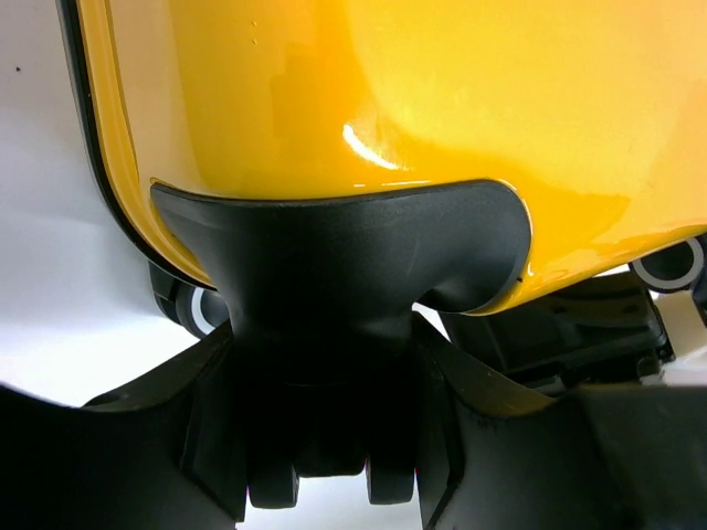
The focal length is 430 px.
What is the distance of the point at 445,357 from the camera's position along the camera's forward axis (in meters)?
0.100

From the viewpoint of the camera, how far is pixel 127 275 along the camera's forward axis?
10.48 inches

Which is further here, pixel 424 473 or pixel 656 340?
pixel 656 340

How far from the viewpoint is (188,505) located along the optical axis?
0.080 m

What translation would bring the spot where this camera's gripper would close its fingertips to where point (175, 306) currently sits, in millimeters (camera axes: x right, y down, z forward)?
(-102, 6, 108)

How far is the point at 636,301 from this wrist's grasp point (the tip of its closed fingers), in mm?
155

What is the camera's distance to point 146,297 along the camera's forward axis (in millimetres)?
275

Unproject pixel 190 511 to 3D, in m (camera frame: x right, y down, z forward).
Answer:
(-0.032, 0.047, 0.081)

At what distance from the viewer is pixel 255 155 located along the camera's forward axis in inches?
3.04

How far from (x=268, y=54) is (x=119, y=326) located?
25.3cm

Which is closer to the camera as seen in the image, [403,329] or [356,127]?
[356,127]

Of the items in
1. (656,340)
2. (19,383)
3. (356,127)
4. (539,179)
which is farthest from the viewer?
(19,383)

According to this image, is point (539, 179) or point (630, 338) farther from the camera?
point (630, 338)

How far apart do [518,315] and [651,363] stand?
6.3 cm

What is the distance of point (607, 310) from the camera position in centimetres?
21.0

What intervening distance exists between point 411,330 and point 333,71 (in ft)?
0.228

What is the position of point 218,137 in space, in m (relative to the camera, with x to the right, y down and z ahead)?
(-0.025, -0.023, 0.077)

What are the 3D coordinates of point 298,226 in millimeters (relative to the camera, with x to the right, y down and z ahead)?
(-11, -7, 82)

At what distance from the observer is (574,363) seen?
0.207m

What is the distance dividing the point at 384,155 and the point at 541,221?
4.6 cm

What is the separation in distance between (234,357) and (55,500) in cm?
6.0

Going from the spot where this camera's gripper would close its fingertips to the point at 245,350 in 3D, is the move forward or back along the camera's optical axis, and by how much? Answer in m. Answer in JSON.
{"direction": "back", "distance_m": 0.043}

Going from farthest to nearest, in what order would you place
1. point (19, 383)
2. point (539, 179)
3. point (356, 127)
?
point (19, 383), point (539, 179), point (356, 127)

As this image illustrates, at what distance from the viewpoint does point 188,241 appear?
0.094m

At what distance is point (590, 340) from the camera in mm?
204

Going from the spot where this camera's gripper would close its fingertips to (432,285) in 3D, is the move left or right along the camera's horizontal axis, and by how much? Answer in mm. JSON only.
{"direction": "right", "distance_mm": 25}

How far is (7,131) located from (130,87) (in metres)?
0.196
